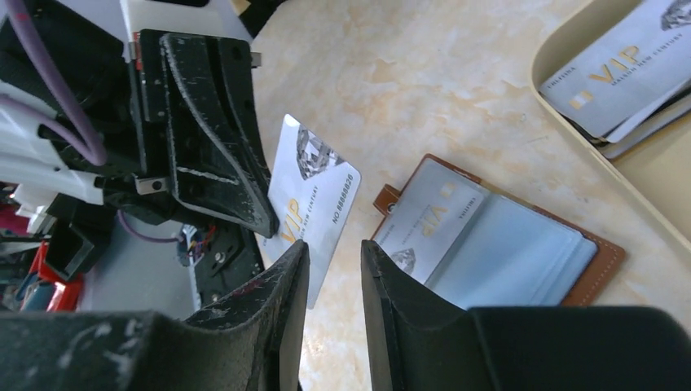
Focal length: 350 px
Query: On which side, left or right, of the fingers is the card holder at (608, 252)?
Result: right
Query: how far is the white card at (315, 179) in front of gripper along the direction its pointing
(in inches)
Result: approx. 1.0 inches
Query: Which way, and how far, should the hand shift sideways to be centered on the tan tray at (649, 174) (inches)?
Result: right 7.1 inches
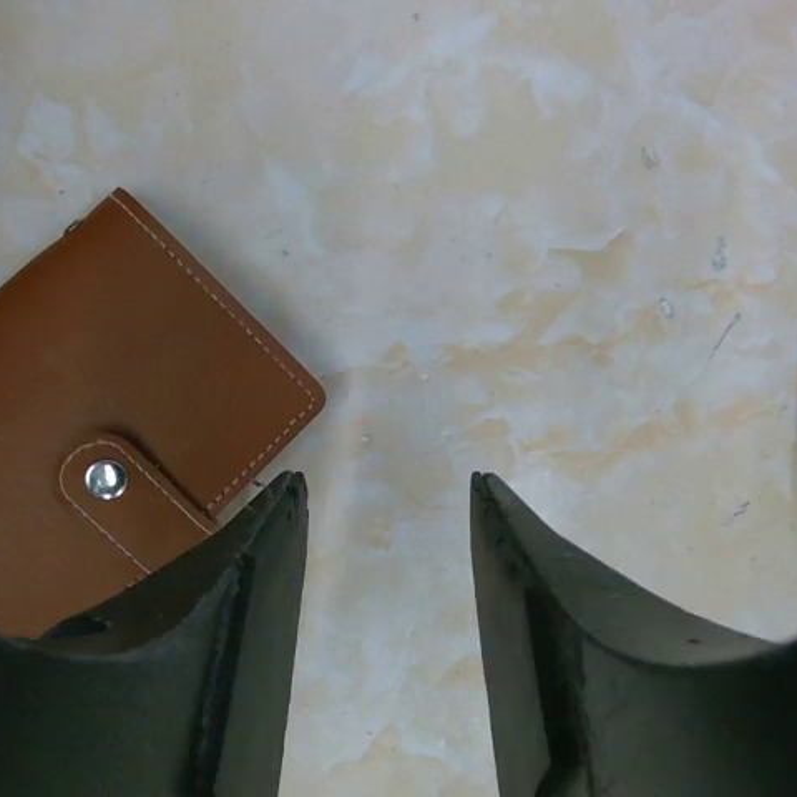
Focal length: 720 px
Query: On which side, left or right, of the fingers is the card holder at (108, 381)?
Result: left
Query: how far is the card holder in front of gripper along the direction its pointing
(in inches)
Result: approx. 1.3 inches
